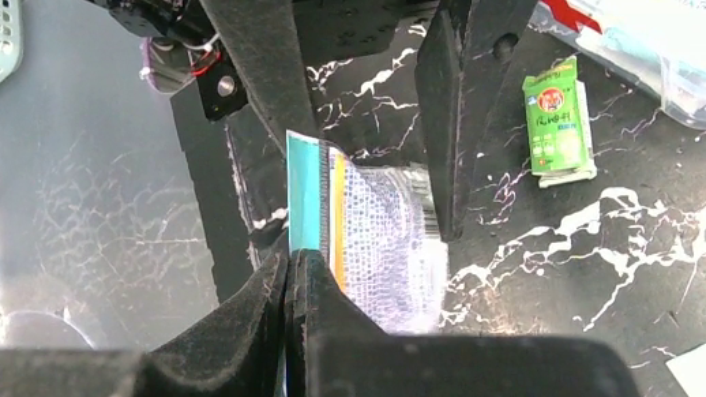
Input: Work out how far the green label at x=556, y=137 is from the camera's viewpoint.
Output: 333 mm
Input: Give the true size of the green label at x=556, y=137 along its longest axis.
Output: 63 mm
